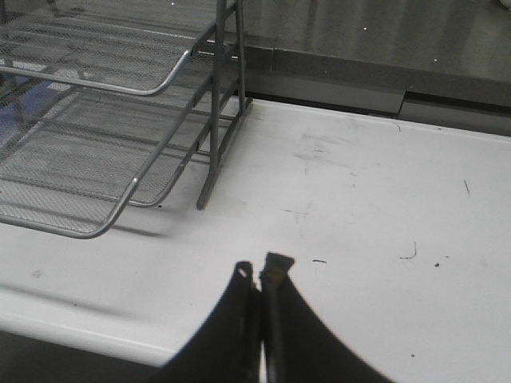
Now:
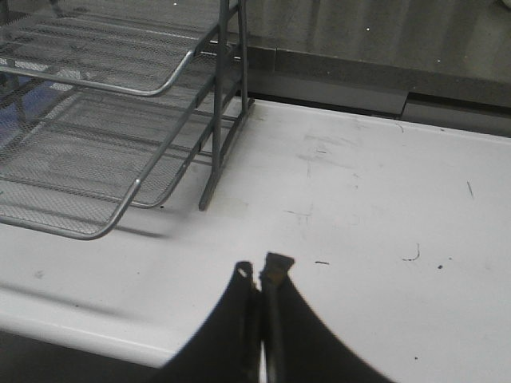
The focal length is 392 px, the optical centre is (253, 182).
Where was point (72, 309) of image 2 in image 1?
[70, 309]
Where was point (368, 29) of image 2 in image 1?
[365, 29]
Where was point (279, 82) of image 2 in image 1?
[276, 81]
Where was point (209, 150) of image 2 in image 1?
[207, 149]
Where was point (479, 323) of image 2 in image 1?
[476, 321]
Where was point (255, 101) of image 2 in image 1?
[253, 101]
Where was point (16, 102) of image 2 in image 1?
[14, 102]
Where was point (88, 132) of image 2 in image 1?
[86, 131]
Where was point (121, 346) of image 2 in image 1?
[120, 345]
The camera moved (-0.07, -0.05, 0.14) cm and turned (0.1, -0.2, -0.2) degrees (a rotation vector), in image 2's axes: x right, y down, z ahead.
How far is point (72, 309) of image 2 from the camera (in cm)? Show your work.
Match in image 1: (70, 309)
Lens distortion: small
Without the rotation = (70, 309) rotated by (-0.1, 0.2, 0.2) degrees = (71, 309)
Shift in x = 71 − 72 = -1 px, too small to triangulate
Depth by eye ≈ 36.5 cm
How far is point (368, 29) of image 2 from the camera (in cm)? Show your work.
Match in image 1: (365, 29)
Lens distortion: small
Without the rotation = (365, 29) rotated by (-0.1, 0.2, 0.2) degrees = (367, 30)
Shift in x = 367 − 368 = -1 px, too small to triangulate
Depth by eye ≈ 72.4 cm
